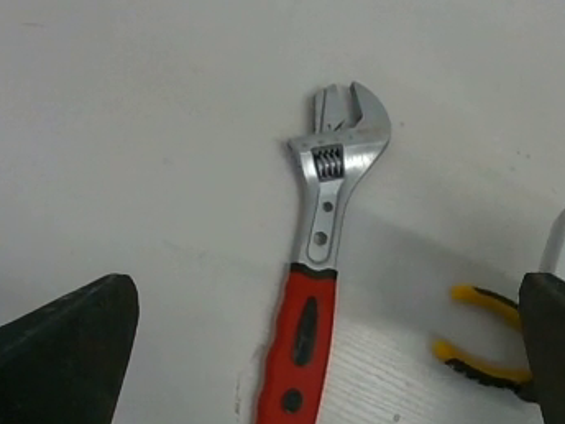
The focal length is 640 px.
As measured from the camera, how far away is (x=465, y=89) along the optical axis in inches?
17.27

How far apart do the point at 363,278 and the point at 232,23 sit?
0.608 feet

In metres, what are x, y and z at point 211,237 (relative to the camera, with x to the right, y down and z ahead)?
(-0.042, 0.015, 0.391)

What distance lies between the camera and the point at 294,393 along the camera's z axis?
364 mm

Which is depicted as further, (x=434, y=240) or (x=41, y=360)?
(x=434, y=240)

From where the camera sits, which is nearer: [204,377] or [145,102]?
[204,377]

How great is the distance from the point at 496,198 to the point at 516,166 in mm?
28

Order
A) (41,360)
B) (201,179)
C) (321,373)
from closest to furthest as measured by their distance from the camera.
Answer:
(41,360)
(321,373)
(201,179)

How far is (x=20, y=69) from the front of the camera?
0.398 meters

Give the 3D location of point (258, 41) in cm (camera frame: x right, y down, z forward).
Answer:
(-1.5, -11.1, 42.3)

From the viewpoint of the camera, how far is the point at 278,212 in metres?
0.400

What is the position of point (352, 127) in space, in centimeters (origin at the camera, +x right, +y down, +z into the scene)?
(4.6, -5.5, 41.3)

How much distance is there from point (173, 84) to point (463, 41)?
0.671ft

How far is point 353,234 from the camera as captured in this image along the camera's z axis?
1.326 ft

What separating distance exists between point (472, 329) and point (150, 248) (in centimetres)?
20.6

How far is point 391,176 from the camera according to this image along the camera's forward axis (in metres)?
0.417

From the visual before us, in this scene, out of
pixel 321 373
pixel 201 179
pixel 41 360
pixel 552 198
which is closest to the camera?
pixel 41 360

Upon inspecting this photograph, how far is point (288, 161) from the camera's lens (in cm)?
40.8

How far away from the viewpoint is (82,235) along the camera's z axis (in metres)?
0.381

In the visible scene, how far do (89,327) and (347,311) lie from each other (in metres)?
0.278

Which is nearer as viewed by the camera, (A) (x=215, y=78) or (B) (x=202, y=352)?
(B) (x=202, y=352)

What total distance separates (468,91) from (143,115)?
0.219 m

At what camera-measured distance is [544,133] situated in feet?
1.446
